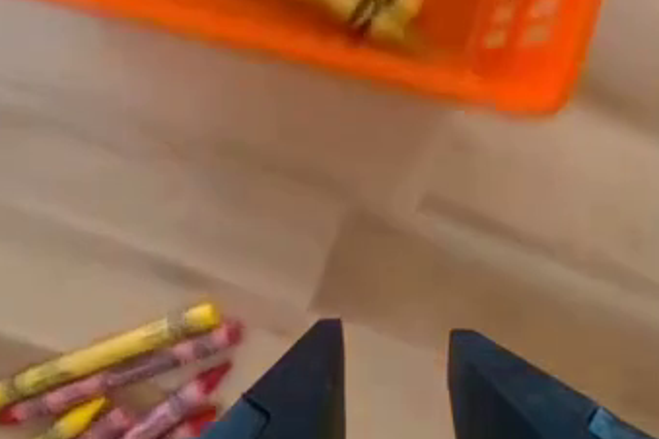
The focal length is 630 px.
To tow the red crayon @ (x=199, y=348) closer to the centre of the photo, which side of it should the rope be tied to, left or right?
Right
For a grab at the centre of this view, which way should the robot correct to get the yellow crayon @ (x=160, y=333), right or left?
Left
